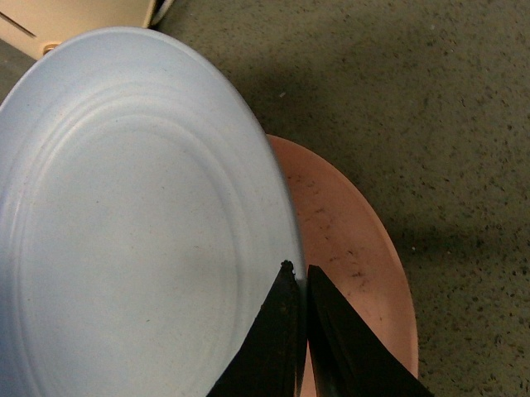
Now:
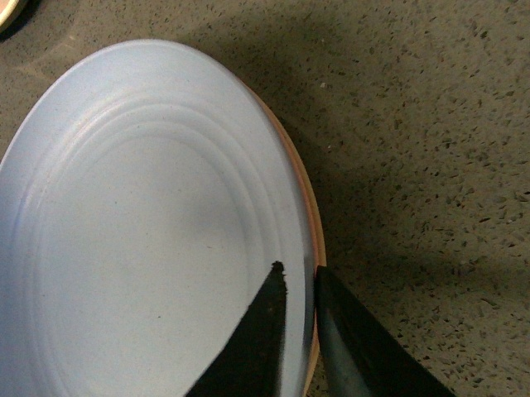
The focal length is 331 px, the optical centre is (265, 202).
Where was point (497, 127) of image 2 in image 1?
out of view
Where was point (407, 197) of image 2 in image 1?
[483, 309]
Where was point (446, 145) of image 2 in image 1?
[524, 272]
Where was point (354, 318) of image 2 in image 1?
on the gripper
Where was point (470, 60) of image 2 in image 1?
out of view
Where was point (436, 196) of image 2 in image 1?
[510, 314]
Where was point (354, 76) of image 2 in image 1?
[442, 191]
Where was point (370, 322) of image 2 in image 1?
on the gripper
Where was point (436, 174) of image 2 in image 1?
[512, 295]
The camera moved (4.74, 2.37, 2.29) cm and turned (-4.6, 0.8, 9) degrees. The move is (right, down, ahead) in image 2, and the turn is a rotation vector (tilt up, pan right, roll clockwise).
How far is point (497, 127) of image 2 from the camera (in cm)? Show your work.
Match in image 1: out of view, so can't triangulate
Estimated depth ≈ 12.2 cm
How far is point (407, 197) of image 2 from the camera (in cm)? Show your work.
Match in image 1: (483, 309)
Lens distortion: small
Without the rotation = (483, 309) rotated by (4.6, -0.8, -9) degrees = (484, 246)
Disparity in x = 484 - 407 = 77 px
Pixels from centre = 484 - 265 = 219 px
Depth = (focal length * move right - pixels from centre * move ahead) / disparity = (331 * 4.74 - 219 * 2.29) / 77 = (1568.94 - 501.51) / 77 = 1067.43 / 77 = 13.9 cm
